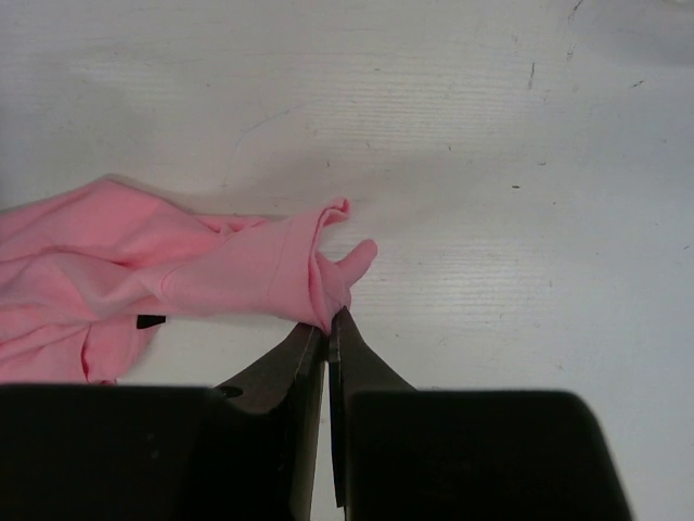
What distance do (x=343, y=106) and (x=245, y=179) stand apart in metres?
0.085

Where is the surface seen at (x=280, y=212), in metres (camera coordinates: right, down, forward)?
(-0.048, -0.039, 0.306)

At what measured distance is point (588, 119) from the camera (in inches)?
10.49

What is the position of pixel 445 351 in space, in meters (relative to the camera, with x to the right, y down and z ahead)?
(0.074, 0.064, 0.322)

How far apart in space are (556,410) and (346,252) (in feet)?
0.907

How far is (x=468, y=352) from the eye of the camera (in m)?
0.319

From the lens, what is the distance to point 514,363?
1.041 feet

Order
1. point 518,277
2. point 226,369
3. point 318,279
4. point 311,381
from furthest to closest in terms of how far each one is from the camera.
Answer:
point 226,369
point 518,277
point 318,279
point 311,381

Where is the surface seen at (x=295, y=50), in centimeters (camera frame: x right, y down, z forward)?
(-3.4, -14.1, 27.5)

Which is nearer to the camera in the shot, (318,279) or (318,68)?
(318,279)

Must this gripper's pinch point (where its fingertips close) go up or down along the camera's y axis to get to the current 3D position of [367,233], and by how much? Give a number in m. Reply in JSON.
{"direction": "up", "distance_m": 0.040}

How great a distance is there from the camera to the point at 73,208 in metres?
0.304

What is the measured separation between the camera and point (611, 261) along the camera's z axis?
289mm

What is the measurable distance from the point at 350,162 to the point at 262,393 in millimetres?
236

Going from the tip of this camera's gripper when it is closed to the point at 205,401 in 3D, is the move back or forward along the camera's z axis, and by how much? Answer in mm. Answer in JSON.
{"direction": "back", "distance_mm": 116}

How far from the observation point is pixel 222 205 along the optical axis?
310mm

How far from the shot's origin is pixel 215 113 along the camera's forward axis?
0.957 feet

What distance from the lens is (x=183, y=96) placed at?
29.1 cm

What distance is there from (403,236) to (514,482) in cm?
27.5

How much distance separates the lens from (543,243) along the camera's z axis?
11.46 inches

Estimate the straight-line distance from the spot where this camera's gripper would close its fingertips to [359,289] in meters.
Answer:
0.167

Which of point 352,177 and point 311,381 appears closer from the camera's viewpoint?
point 311,381

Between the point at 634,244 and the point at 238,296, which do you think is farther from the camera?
the point at 634,244

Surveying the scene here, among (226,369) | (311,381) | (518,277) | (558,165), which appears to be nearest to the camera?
(311,381)

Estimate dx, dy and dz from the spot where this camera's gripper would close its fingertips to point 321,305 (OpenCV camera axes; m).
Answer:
(-0.002, -0.004, -0.008)

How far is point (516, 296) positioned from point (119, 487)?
30.6 cm

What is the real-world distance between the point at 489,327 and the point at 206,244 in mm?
211
